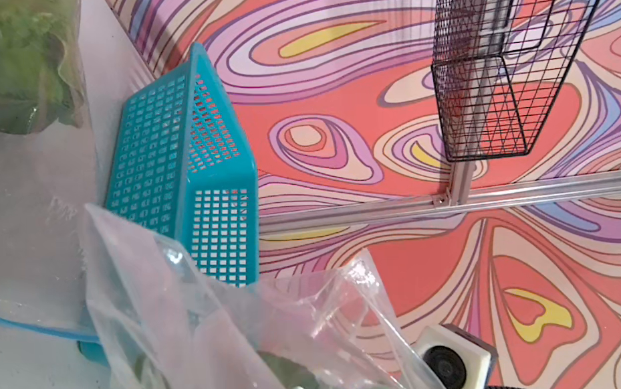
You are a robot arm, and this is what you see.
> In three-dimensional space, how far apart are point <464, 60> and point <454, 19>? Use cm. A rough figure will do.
5cm
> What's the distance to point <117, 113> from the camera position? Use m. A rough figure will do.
0.48m
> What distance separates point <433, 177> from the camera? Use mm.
966mm
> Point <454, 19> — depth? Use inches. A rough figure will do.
24in
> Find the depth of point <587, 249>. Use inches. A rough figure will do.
37in
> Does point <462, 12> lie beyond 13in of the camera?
yes
